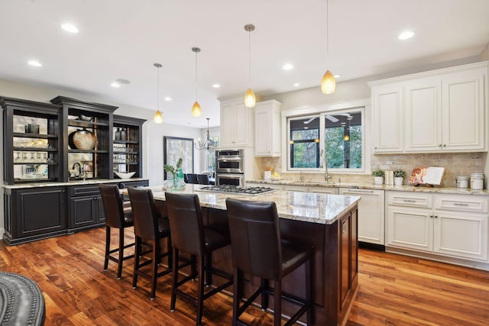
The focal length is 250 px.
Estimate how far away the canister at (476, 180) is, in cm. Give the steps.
Edge pixels: (477, 172), (477, 190)
Physical span ≈ 22.1 cm
Span in the image = 190 − 172 = 18 px
Distance from the camera = focal length × physical span / span in the image = 250 × 22.1 / 18 = 306.9 cm
